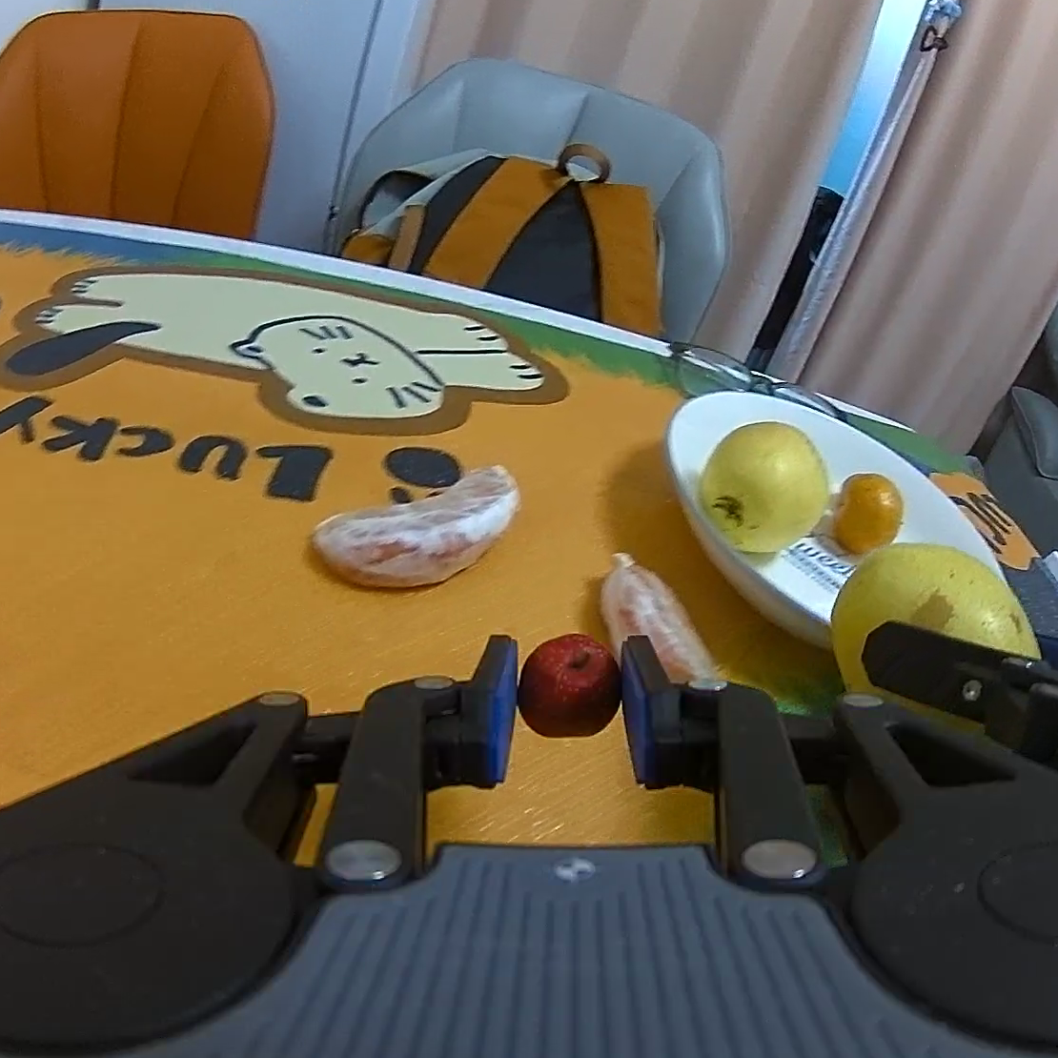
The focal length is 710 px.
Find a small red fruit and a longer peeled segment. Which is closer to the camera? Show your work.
Small red fruit: at (568, 685), depth ~ 12.6 cm
Longer peeled segment: at (418, 528), depth ~ 25.6 cm
Comparison: 12.6 < 25.6
Closer: small red fruit
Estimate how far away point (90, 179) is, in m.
0.764
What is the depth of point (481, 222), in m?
0.718
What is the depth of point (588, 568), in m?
0.305
